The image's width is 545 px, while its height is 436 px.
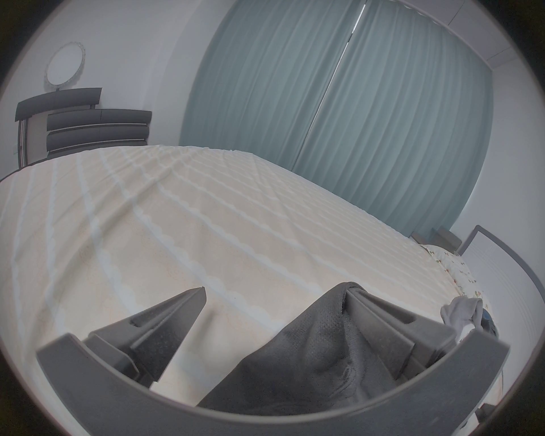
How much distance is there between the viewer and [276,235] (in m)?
0.267

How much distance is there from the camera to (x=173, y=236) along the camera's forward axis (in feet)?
0.569

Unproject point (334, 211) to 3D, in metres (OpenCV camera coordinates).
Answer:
(0.255, -0.026, 0.564)

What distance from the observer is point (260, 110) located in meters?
1.227

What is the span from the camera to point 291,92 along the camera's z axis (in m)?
1.066

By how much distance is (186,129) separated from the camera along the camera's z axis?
1596mm

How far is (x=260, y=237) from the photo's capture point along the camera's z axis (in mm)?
245

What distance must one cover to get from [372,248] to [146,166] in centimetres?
67.1

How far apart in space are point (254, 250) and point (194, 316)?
143 millimetres

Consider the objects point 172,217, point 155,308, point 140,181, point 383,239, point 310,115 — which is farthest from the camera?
point 310,115

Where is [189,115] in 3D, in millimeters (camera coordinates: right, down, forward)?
(-1055, -1319, 1511)

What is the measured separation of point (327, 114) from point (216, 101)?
4.017 ft

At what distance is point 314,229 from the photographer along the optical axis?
348 millimetres

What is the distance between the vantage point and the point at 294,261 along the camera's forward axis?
22.3cm

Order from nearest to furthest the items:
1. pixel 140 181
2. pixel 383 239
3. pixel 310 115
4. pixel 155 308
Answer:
pixel 155 308 → pixel 140 181 → pixel 383 239 → pixel 310 115

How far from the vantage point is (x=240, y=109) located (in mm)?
1284

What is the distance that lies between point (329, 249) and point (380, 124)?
1.284 m

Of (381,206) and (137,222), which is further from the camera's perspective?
(381,206)

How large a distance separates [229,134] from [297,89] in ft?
2.695

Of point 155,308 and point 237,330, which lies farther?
point 237,330

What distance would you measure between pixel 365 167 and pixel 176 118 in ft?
7.191

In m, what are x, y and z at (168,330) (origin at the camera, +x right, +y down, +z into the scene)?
(-0.048, 0.053, 0.049)

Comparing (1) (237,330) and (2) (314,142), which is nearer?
(1) (237,330)
